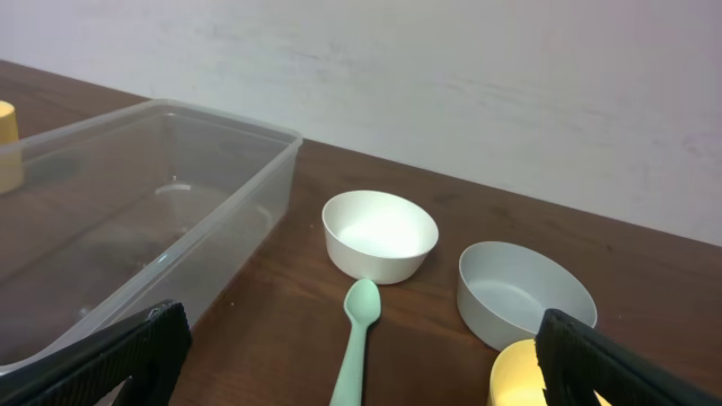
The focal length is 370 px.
Which way is the white bowl near (381,231) from the gripper, left or right?
Answer: right
In this picture, how far from the camera is the pale green utensil? (Unit: metres)
Answer: 0.321 m
How far to go forward till I'm level with the yellow bowl near (517,378)? (Unit: metres)
Answer: 0.114 m
Please give the horizontal and the vertical move that line up the jaws with the yellow bowl near (517,378). (Unit: metres)
Answer: right by 0.114 m and down by 0.153 m
What advance is still needed to bring the fingertips level with the white bowl near (381,231)? (Unit: metres)
Answer: 0.290 m
